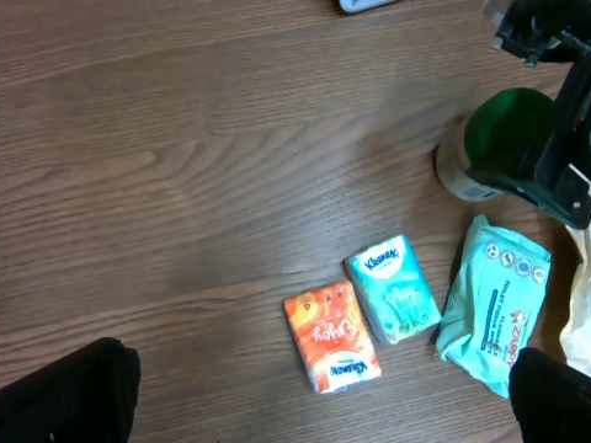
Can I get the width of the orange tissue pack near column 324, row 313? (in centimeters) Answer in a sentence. Measured across, the orange tissue pack near column 324, row 313 comes to 5.1 centimeters.
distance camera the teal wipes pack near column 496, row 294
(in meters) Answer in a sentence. The estimated depth of the teal wipes pack near column 496, row 294 from the camera is 0.314 meters.
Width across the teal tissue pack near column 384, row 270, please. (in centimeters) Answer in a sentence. In reality, the teal tissue pack near column 384, row 270 is 5.0 centimeters wide.
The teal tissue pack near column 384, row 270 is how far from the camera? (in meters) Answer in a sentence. The camera sees the teal tissue pack near column 384, row 270 at a depth of 0.303 meters.
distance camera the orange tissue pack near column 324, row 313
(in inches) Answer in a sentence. The orange tissue pack near column 324, row 313 appears at a camera distance of 11.5 inches.
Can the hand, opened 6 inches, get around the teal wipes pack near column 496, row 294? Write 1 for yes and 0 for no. 1
